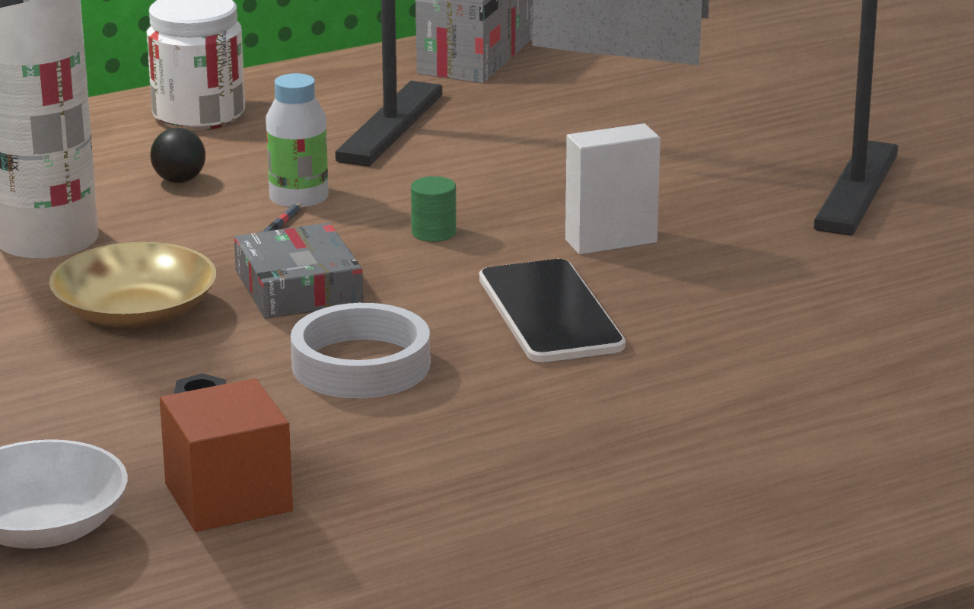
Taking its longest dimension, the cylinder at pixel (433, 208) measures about 0.05 m.
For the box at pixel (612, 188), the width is 0.07 m.
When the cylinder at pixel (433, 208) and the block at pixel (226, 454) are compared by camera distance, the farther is the cylinder.
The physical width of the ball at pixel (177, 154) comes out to 0.04 m.
